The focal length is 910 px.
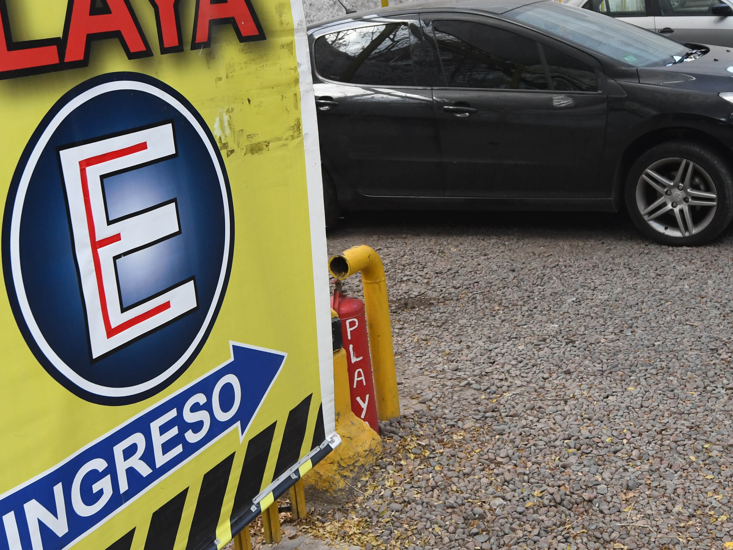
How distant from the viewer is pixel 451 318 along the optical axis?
189 inches

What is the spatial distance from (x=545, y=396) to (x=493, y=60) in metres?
2.68

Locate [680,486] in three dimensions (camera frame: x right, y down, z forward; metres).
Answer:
(1.07, 0.72, 3.09)

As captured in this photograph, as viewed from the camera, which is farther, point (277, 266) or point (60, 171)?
point (277, 266)

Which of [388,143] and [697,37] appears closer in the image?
[388,143]

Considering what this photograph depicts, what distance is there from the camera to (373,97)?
5.99m

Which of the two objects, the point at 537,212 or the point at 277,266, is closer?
the point at 277,266

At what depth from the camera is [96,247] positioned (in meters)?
2.04

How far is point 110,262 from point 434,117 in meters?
4.02

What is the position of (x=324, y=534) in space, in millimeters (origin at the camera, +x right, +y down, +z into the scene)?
(-133, 845, 3050)

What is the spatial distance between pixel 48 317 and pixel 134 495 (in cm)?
52

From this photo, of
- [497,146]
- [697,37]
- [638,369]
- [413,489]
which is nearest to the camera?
[413,489]

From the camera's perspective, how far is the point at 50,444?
199cm

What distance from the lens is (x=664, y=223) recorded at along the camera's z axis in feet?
18.4

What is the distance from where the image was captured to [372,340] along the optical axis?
353cm

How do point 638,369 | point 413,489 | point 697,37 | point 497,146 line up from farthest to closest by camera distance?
point 697,37 → point 497,146 → point 638,369 → point 413,489

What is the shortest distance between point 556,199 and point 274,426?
3512 mm

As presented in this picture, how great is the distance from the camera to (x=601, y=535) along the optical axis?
2887 millimetres

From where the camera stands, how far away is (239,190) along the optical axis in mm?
2449

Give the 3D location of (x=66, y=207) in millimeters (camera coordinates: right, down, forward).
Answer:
(-630, -145, 1972)

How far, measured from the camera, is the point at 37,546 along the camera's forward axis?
1.96 metres

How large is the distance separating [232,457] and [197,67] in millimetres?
1038

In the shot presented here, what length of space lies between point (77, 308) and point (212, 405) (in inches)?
21.3
